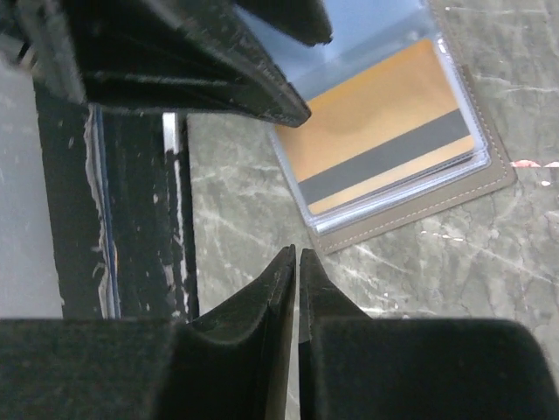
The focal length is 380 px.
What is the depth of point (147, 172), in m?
0.246
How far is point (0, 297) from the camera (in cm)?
31.5
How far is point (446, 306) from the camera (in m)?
0.195
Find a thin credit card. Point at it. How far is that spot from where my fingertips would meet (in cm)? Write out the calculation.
Where the fingertips would meet: pixel (296, 256), depth ≈ 14.9 cm
Thin credit card: pixel (385, 130), depth ≈ 18.0 cm
Ahead = object depth - fingertip depth = 18.0 - 14.9 = 3.1 cm
Right of the fingertips ≈ 4.1 cm
Down from the fingertips ≈ -5.5 cm
Total distance = √(ahead² + right² + down²) = √(3.1² + 4.1² + (-5.5)²) = 7.5 cm
